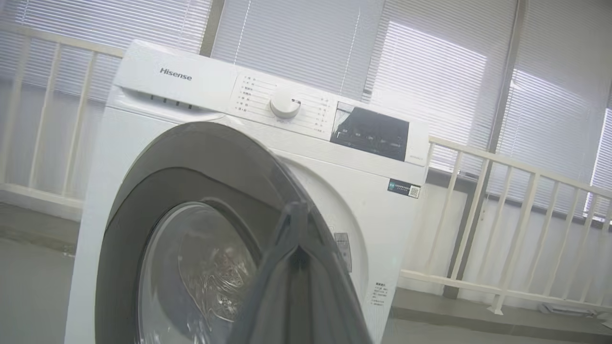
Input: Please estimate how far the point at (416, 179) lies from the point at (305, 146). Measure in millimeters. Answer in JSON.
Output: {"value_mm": 223}
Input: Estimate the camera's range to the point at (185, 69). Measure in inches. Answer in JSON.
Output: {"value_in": 16.0}
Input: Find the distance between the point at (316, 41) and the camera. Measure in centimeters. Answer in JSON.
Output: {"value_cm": 122.4}
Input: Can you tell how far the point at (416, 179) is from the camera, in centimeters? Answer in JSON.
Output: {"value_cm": 45.1}
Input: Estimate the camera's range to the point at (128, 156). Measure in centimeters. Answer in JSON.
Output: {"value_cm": 38.7}
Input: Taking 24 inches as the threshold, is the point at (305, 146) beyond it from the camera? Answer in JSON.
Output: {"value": false}
